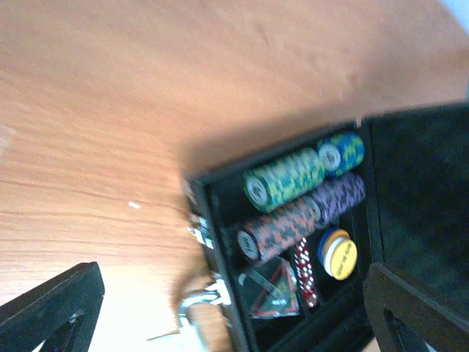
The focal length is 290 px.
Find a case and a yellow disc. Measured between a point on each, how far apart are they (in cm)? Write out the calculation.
Case: at (409, 224), depth ≈ 33.3 cm
Yellow disc: at (344, 256), depth ≈ 33.7 cm
Offset in the image plane ≈ 8.4 cm
Depth offset = 33.7 - 33.3 = 0.4 cm
Straight-line distance = sqrt(offset in the image plane^2 + depth offset^2) = sqrt(8.4^2 + 0.4^2) = 8.4 cm
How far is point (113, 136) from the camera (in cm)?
21.0
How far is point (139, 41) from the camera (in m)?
0.213
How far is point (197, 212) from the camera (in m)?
0.233
